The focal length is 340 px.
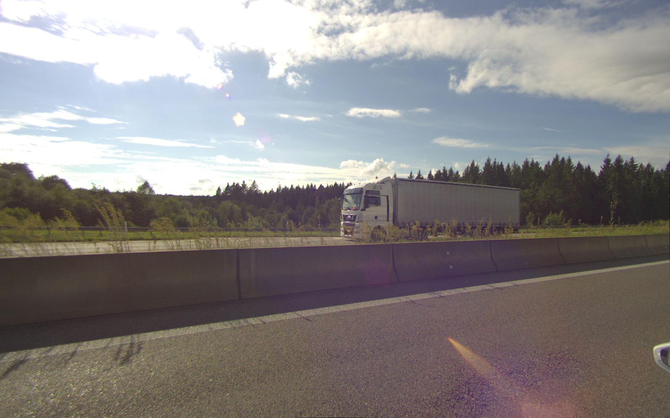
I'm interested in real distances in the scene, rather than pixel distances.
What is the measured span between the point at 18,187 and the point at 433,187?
84.1m

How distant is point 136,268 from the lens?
17.2 ft

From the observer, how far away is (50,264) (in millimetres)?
4794

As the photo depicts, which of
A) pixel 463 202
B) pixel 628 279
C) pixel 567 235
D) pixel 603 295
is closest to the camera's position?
pixel 603 295

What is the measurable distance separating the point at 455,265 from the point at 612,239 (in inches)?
364

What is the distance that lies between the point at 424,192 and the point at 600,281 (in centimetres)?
1624

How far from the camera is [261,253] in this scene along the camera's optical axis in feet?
20.8

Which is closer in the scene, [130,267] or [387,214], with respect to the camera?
[130,267]

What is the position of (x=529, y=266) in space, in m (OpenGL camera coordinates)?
(5.41, -1.49, -9.66)

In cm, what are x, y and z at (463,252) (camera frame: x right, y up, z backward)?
(334, -105, -911)

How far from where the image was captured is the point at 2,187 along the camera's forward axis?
233 feet

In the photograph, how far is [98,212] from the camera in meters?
79.0

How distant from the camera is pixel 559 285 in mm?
7290

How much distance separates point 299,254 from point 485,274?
472 centimetres

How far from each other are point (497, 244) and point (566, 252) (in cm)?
355

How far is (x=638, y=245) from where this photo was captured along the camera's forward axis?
14.6 metres

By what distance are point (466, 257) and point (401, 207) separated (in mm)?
13737

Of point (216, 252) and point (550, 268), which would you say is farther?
point (550, 268)

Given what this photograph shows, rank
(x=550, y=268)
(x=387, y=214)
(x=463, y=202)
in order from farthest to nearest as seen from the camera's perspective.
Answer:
(x=463, y=202) → (x=387, y=214) → (x=550, y=268)

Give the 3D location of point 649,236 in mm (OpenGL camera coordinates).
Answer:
(14045, -1069, -15467)

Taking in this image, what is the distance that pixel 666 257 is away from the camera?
12.4 meters

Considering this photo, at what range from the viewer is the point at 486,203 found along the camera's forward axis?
27.3 metres

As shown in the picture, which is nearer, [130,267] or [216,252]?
[130,267]
